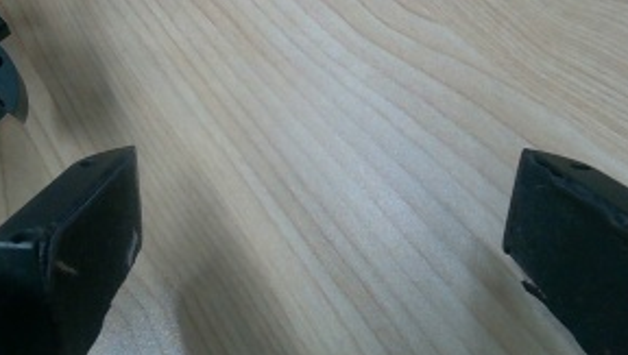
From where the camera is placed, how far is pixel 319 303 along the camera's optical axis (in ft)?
0.354

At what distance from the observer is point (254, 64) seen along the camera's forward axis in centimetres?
14.6

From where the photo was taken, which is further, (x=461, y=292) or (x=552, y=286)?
(x=461, y=292)

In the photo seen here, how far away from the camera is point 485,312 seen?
10.6cm

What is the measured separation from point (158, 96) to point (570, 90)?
11.8 cm

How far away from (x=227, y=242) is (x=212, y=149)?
2.9cm

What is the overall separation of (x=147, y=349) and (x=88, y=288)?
0.138 ft

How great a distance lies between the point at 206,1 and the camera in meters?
0.163

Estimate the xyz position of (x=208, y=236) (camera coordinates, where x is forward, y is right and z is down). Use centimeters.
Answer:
(11.7, -2.7, 1.5)

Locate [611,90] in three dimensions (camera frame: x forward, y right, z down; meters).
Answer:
(0.134, 0.081, -0.024)

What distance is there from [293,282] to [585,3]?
12.6cm

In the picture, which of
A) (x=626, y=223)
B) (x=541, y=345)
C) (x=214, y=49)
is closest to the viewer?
(x=626, y=223)

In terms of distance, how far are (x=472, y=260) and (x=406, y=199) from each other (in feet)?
0.067

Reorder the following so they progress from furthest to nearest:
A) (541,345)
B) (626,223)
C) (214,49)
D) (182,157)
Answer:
(214,49)
(182,157)
(541,345)
(626,223)

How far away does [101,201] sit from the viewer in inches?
2.84

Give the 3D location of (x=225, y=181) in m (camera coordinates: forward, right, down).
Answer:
(0.125, -0.024, 0.001)

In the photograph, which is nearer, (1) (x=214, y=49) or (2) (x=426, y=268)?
(2) (x=426, y=268)

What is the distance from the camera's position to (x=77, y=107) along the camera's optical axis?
0.463 feet

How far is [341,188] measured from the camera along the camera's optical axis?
0.402 feet

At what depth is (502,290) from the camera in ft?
0.354

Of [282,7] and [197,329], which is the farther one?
[282,7]

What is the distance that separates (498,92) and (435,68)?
0.019 metres

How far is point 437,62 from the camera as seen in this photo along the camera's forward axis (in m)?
0.142
